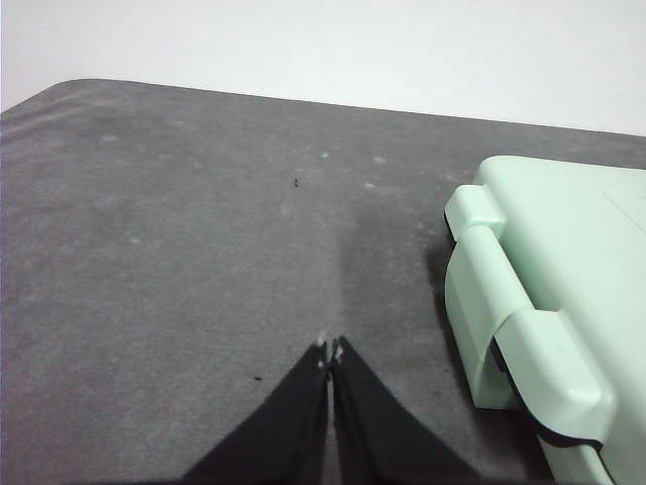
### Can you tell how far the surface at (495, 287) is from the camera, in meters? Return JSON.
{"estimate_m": 0.227}

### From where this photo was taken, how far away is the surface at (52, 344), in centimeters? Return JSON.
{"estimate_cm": 25.9}

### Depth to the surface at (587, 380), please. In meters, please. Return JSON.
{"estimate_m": 0.170}

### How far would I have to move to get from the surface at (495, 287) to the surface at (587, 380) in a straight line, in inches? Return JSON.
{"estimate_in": 2.6}

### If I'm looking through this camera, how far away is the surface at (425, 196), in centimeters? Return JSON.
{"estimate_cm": 46.0}

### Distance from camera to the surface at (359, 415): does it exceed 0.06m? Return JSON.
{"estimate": true}

